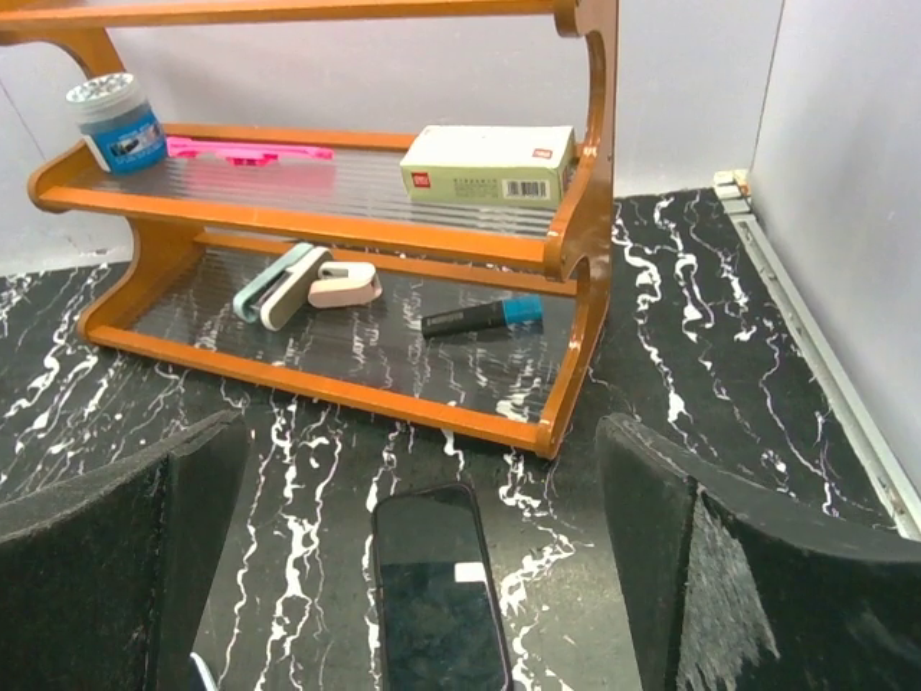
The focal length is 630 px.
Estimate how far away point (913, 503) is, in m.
0.400
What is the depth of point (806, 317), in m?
0.527
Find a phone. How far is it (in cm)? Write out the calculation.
Pixel: (438, 611)
Opposite edges: (378, 595), (494, 586)
Size in the image = sqrt((494 - 378)^2 + (595 - 586)^2) = 116 px
Real size: about 7.5 cm
Distance from the camera = focal length * real size / size in the image = 630 * 7.5 / 116 = 40.7 cm
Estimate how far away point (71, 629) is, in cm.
8.1
